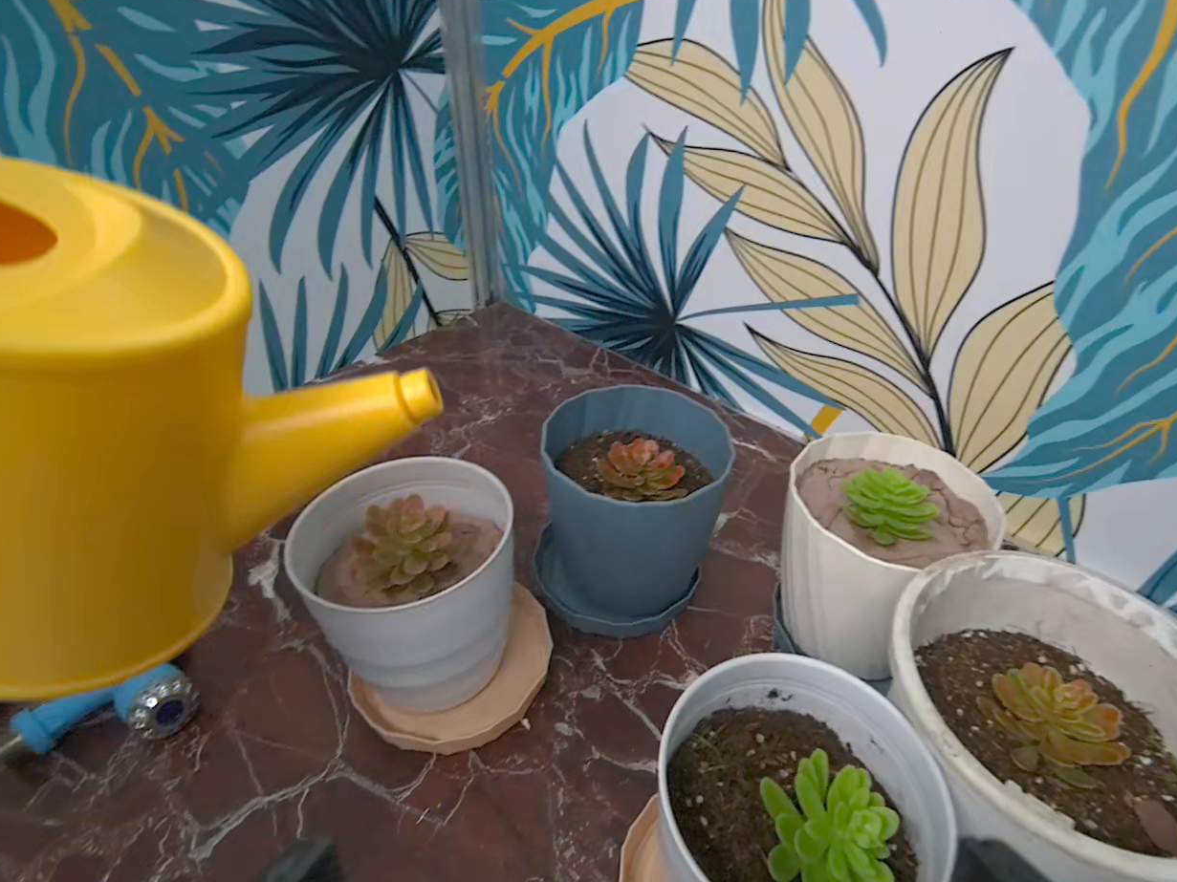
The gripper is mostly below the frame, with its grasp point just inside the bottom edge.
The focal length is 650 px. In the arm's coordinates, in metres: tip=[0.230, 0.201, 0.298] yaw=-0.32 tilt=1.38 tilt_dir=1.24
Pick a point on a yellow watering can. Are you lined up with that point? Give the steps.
Yellow watering can: at (6, 313)
Where the gripper would land if lowered vertically: below the picture
Error right in the picture: about -0.143 m
Error up in the picture: about 0.088 m
Picture right, in the arm's axes = (cos(yaw), sin(yaw)) = (cos(-0.32), sin(-0.32)) = (0.949, -0.315)
Picture up, in the arm's axes = (-sin(yaw), cos(yaw)) = (0.315, 0.949)
Move = error right * picture right + error up * picture up = -0.143 * (0.949, -0.315) + 0.088 * (0.315, 0.949) = (-0.108, 0.129) m
New position = tip + move = (0.230, 0.201) + (-0.108, 0.129) = (0.122, 0.330) m
Distance to move = sqrt((-0.108)^2 + 0.129^2) = 0.168 m
Lined up (within 0.02 m)? 0.168 >= 0.02, so no
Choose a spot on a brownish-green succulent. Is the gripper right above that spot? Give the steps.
Brownish-green succulent: at (402, 548)
Where the gripper would land if lowered vertically: below the picture
Error right in the picture: about -0.136 m
Error up in the picture: about 0.237 m
Picture right, in the arm's axes = (cos(yaw), sin(yaw)) = (cos(-0.32), sin(-0.32)) = (0.949, -0.315)
Picture up, in the arm's axes = (-sin(yaw), cos(yaw)) = (0.315, 0.949)
Move = error right * picture right + error up * picture up = -0.136 * (0.949, -0.315) + 0.237 * (0.315, 0.949) = (-0.054, 0.268) m
New position = tip + move = (0.230, 0.201) + (-0.054, 0.268) = (0.176, 0.469) m
Distance to move = sqrt((-0.054)^2 + 0.268^2) = 0.273 m
Lined up (within 0.02 m)? 0.273 >= 0.02, so no
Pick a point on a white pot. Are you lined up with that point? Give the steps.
White pot: at (1038, 596)
Where the gripper would land if lowered vertically: below the picture
Error right in the picture: about 0.231 m
Error up in the picture: about 0.220 m
Picture right, in the arm's axes = (cos(yaw), sin(yaw)) = (cos(-0.32), sin(-0.32)) = (0.949, -0.315)
Picture up, in the arm's axes = (-sin(yaw), cos(yaw)) = (0.315, 0.949)
Move = error right * picture right + error up * picture up = 0.231 * (0.949, -0.315) + 0.220 * (0.315, 0.949) = (0.289, 0.136) m
New position = tip + move = (0.230, 0.201) + (0.289, 0.136) = (0.519, 0.337) m
Distance to move = sqrt(0.289^2 + 0.136^2) = 0.319 m
Lined up (within 0.02 m)? 0.319 >= 0.02, so no
